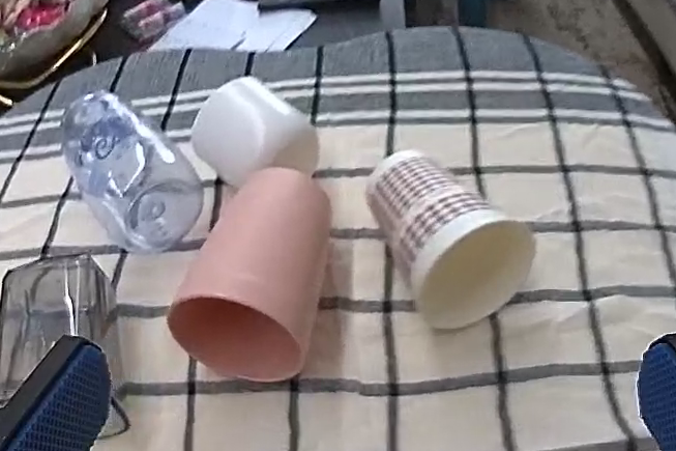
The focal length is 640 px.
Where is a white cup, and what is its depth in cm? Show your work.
Position in the image: (257, 138)
Edge pixels: (224, 183), (285, 101)
Span in the image = sqrt((285 - 224)**2 + (183 - 101)**2) = 102 px
Physical span ~ 6.6 cm
Distance from the camera = focal length * physical span / span in the image = 640 * 6.6 / 102 = 41.4 cm
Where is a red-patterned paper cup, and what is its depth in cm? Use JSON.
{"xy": [449, 237], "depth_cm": 31.2}
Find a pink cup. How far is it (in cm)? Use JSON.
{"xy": [251, 276], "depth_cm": 29.7}
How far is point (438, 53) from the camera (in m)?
0.55
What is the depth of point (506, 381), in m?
0.32
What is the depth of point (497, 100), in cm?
49.5
